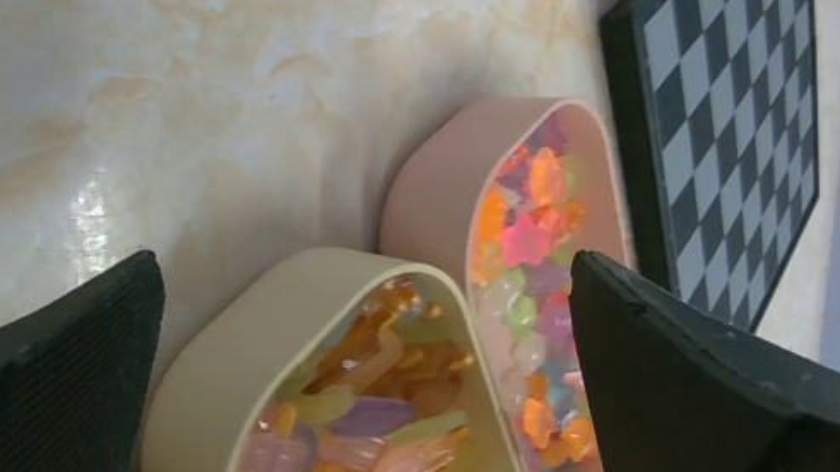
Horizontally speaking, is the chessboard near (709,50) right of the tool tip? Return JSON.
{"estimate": true}
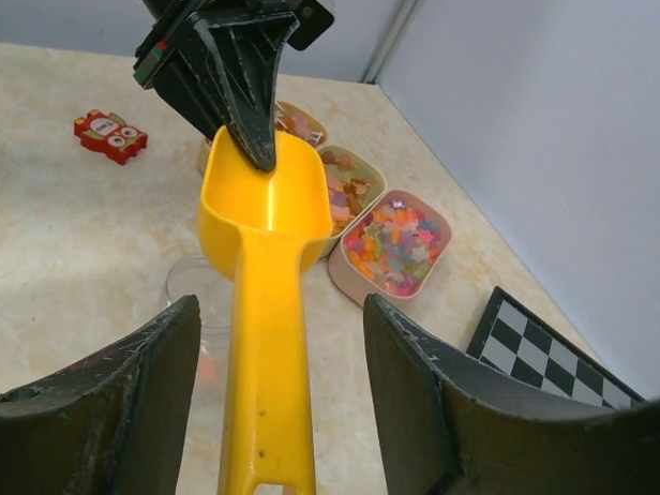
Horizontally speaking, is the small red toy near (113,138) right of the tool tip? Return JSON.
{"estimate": false}
